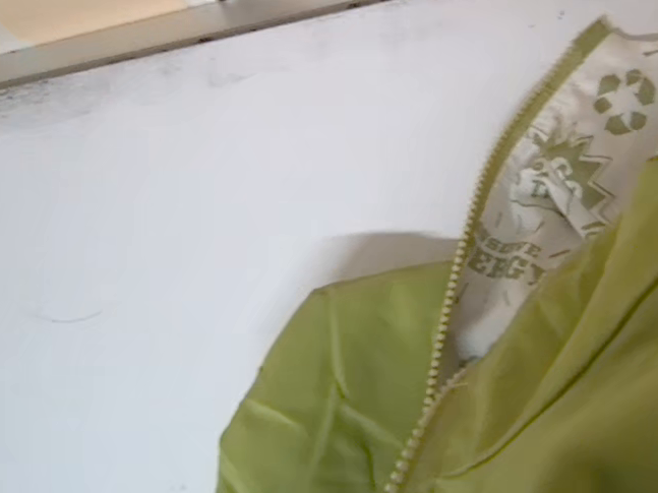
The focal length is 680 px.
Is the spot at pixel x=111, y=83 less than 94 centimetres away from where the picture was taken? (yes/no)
yes
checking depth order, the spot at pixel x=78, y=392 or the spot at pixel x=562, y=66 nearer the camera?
spot at pixel x=562, y=66
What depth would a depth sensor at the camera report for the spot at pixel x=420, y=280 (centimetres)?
31.2
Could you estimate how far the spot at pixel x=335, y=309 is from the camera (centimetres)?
31.8
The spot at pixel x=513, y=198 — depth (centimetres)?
31.5
